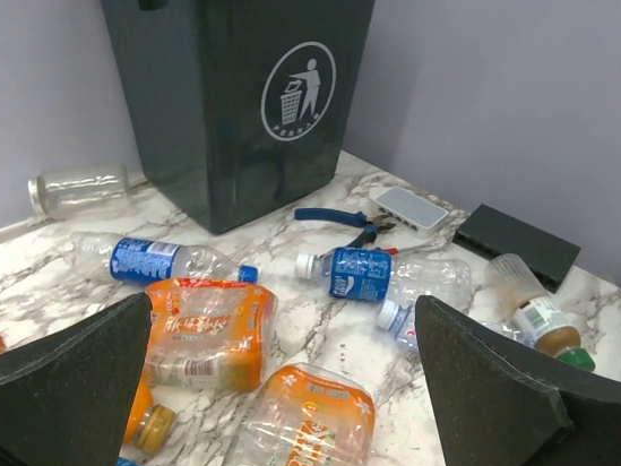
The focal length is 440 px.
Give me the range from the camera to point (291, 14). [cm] 49.7 cm or so.
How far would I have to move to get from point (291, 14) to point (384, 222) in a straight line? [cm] About 32.2 cm, straight-line.
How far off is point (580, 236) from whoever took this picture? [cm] 68.4 cm.
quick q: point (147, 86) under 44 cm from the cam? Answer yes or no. No
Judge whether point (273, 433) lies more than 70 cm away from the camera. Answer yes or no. No
